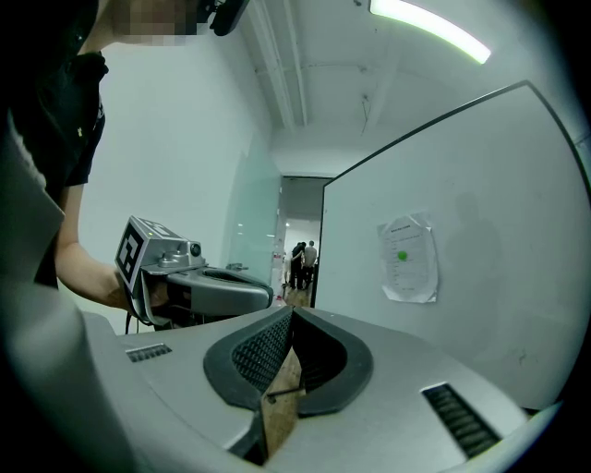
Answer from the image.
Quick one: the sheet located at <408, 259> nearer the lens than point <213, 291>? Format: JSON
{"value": false}

